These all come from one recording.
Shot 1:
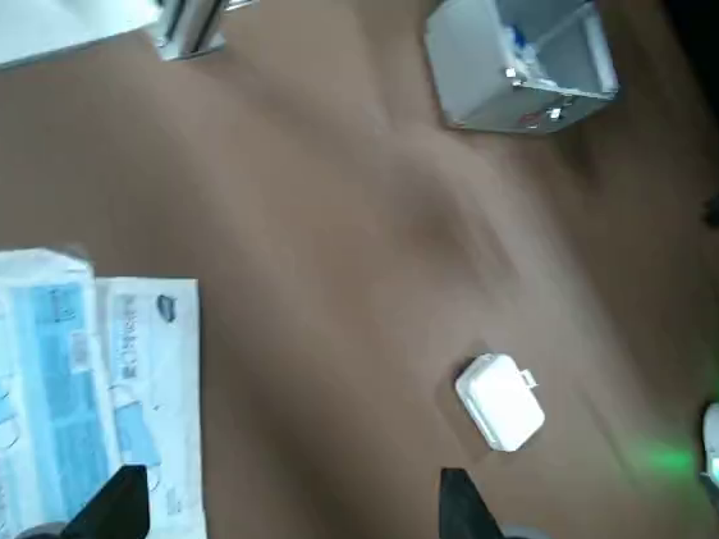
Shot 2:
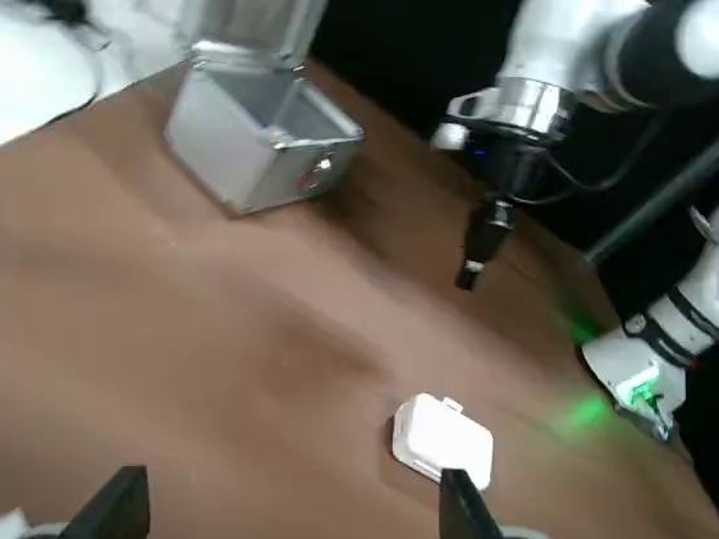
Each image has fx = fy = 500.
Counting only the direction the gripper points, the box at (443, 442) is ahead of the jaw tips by 35.2 centimeters.
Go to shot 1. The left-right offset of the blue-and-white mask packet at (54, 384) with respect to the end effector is 20.2 centimeters to the left.
